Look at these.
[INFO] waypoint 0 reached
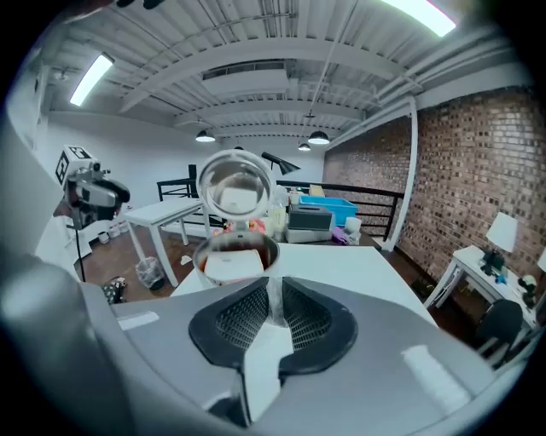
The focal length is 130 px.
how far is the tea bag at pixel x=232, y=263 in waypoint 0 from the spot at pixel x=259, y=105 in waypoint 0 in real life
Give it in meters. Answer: 3.92 metres.
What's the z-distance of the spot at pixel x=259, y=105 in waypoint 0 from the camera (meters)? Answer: 2.73 metres.
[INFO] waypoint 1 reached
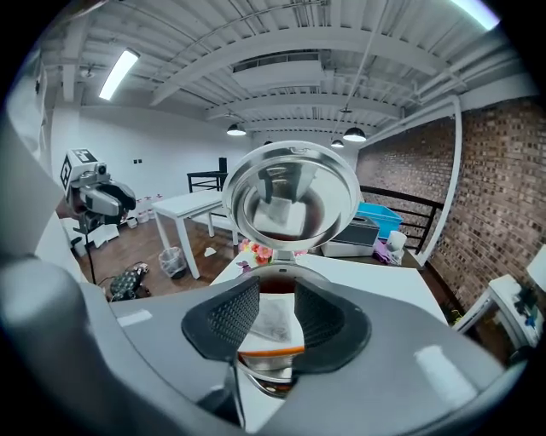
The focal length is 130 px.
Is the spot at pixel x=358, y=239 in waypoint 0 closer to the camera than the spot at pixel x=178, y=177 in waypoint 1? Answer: Yes.
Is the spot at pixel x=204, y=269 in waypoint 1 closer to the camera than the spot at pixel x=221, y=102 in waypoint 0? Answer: Yes.
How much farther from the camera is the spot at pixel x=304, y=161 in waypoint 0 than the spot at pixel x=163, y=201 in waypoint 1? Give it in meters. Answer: 4.10 metres.
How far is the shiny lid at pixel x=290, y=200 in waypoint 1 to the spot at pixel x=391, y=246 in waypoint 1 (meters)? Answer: 0.69 metres.
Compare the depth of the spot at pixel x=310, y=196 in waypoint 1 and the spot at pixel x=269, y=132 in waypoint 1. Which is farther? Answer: The spot at pixel x=269, y=132 in waypoint 1.
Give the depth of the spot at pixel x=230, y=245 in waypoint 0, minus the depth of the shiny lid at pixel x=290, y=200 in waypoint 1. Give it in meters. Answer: 0.14 metres.
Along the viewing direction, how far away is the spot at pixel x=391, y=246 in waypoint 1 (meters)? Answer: 0.49 metres.
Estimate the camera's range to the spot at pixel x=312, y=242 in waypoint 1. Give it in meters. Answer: 0.15 metres.
